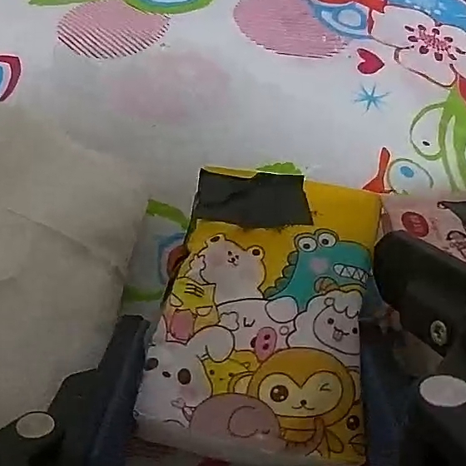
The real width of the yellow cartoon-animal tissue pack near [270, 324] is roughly 5 cm.
